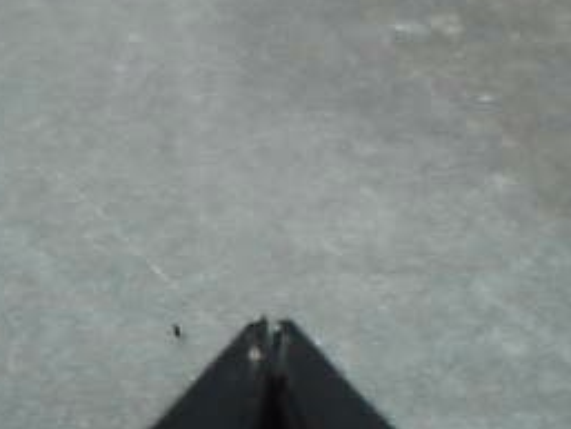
Question: Tell me whether the point at (196, 70) is closer to the camera than the point at (552, 341).
1: Yes
2: No
Answer: 2: No

Question: So how far away from us is the point at (7, 230) in this picture?
1: 55.9 cm
2: 8.6 cm
3: 29.9 cm
4: 16.0 cm
Answer: 3: 29.9 cm

Question: Camera-to-point at (445, 72) range?
1: 58.8 cm
2: 40.0 cm
Answer: 2: 40.0 cm

Question: How far apart are the point at (552, 341) and the point at (196, 70) in real space, point to point?
1: 16.7 cm
2: 31.1 cm
Answer: 1: 16.7 cm

Question: How far is the point at (436, 338) from me, looking through this camera?
1: 17.5 cm
2: 6.6 cm
3: 28.5 cm
4: 10.8 cm
Answer: 3: 28.5 cm

Question: Compute the depth of the point at (85, 185) in camera coordinates.
1: 31.9 cm
2: 17.7 cm
Answer: 1: 31.9 cm

Question: The point at (538, 254) — depth?
1: 67.3 cm
2: 31.9 cm
Answer: 2: 31.9 cm

